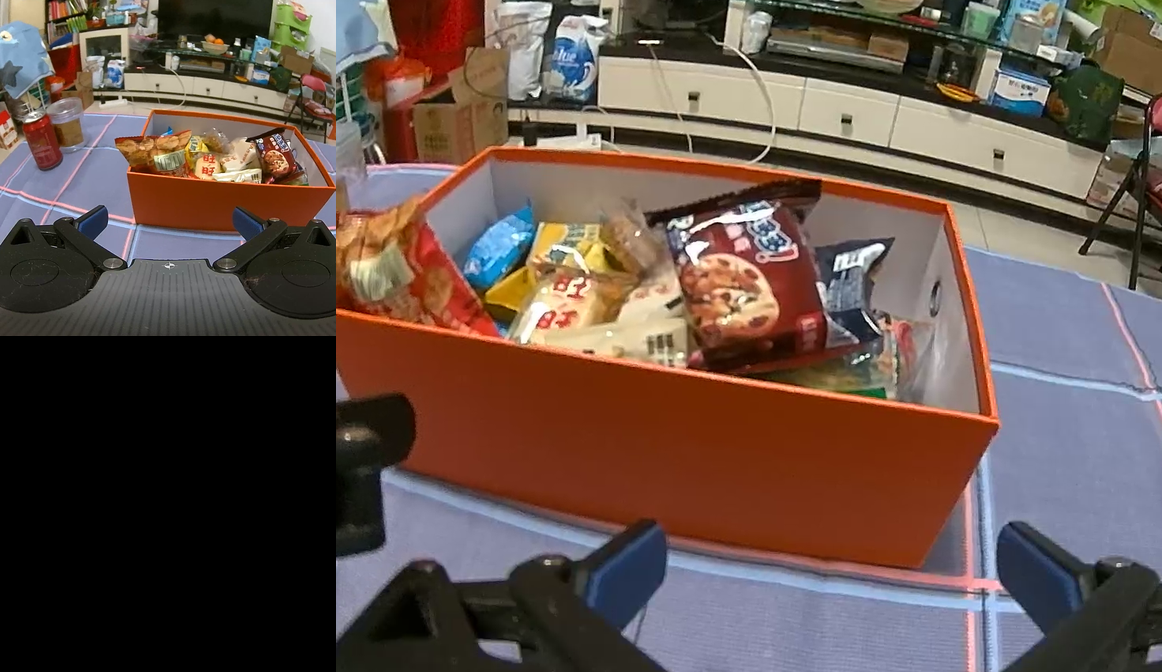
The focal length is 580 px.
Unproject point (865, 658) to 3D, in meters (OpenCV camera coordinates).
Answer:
(0.046, 0.135, 0.216)

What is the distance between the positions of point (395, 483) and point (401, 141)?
157.8 centimetres

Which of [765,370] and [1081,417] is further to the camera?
[1081,417]

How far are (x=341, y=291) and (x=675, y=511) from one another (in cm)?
18.0

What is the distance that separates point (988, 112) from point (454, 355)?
1.478 m

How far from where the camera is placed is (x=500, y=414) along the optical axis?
0.224 metres

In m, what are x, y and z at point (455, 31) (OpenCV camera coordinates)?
(-0.941, -0.948, 1.491)

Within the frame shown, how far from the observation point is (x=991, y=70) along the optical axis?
4.382 feet

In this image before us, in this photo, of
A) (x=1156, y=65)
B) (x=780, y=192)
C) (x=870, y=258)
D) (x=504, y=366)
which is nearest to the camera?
(x=504, y=366)

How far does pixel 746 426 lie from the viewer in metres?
0.202

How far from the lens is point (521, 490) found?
10.16 inches

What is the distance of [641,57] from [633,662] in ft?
5.365

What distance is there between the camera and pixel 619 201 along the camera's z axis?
1.143 feet

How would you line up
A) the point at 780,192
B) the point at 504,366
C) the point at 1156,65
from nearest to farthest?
the point at 504,366
the point at 780,192
the point at 1156,65

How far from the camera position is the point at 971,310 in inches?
9.55

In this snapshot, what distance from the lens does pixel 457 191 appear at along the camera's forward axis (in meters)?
0.314

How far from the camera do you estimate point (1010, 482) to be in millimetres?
295

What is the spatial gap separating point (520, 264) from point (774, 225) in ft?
0.600

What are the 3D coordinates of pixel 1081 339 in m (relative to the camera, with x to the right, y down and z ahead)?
(0.257, 0.000, 0.405)

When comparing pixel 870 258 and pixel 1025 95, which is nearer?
pixel 870 258

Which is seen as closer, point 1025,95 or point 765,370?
point 765,370

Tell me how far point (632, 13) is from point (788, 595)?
1.719m

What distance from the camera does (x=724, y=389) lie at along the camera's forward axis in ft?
0.631
